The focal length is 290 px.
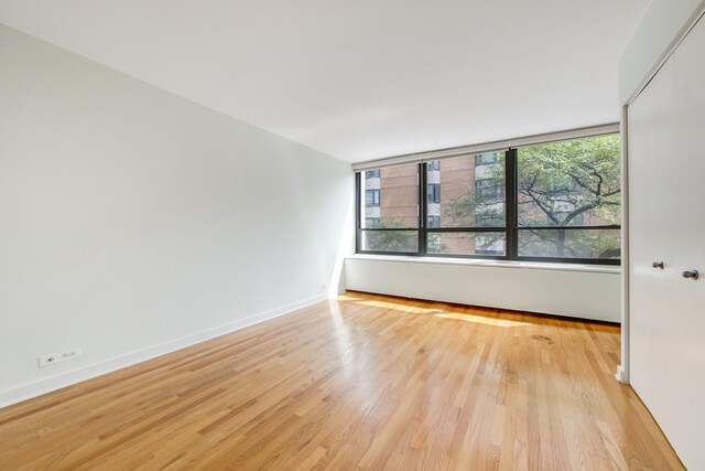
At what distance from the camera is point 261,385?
225cm

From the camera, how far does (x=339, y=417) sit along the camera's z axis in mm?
1842

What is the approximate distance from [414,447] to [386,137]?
3676 millimetres

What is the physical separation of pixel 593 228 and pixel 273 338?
4375mm

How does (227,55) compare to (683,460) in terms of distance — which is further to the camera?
(227,55)

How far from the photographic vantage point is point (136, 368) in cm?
253

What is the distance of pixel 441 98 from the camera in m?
2.96

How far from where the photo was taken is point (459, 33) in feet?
6.60

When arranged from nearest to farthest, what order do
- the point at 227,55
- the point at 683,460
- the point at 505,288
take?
1. the point at 683,460
2. the point at 227,55
3. the point at 505,288

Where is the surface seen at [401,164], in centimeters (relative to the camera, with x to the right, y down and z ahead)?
(90, -130, 526)

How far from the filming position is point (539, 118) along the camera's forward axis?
3.49m

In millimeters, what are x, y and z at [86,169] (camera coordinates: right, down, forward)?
(-2160, -537, 2320)

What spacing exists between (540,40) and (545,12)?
29 cm

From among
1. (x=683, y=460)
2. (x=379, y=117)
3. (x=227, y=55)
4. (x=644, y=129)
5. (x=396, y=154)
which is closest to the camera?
(x=683, y=460)

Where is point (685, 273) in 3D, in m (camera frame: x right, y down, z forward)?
(1.62, 0.18, 1.39)

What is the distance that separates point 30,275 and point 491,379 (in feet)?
11.6

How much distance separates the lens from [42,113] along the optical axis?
6.93 ft

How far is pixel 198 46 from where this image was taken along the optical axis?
2.15 metres

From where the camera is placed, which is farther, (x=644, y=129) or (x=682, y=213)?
(x=644, y=129)

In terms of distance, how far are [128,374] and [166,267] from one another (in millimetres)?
957

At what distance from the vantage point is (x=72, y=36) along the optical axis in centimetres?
204

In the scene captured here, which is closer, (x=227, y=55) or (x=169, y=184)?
(x=227, y=55)

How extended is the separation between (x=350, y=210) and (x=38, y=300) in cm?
435
